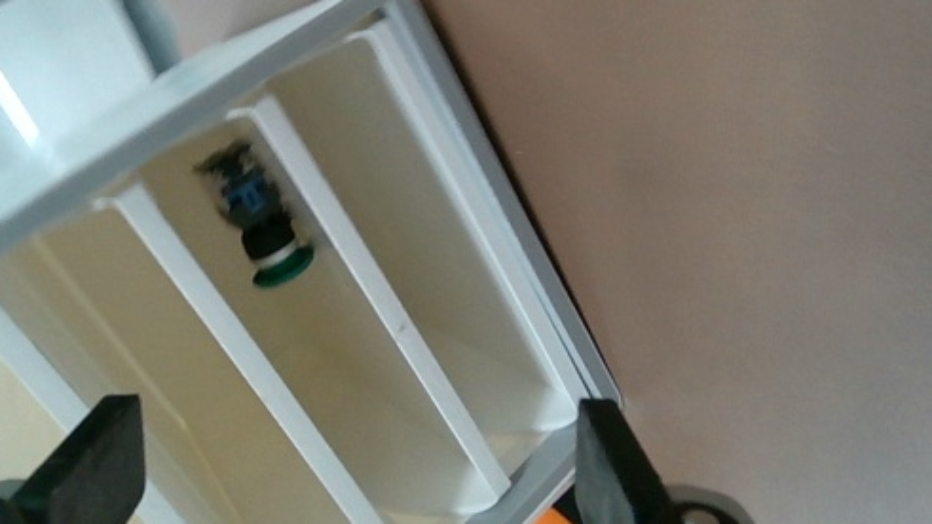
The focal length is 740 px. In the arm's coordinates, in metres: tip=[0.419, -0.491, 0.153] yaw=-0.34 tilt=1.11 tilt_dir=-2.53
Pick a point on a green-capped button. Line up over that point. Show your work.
Green-capped button: pixel (260, 221)
Going straight down, the gripper lands at: (759, 88)
Gap right in the picture ≈ -0.177 m
Gap up in the picture ≈ -0.173 m
Picture right, in the arm's axes = (cos(yaw), sin(yaw)) = (cos(-0.34), sin(-0.34)) = (0.943, -0.333)
Picture up, in the arm's axes = (-sin(yaw), cos(yaw)) = (0.333, 0.943)
Move = gap right × picture right + gap up × picture up = -0.177 × (0.943, -0.333) + (-0.173) × (0.333, 0.943) = (-0.225, -0.104) m
New position = tip + move = (0.419, -0.491) + (-0.225, -0.104) = (0.194, -0.595) m
Distance to move = √((-0.225)² + (-0.104)²) = 0.248 m
Lined up before the move (within 0.02 m)? 0.248 ≥ 0.02, so no
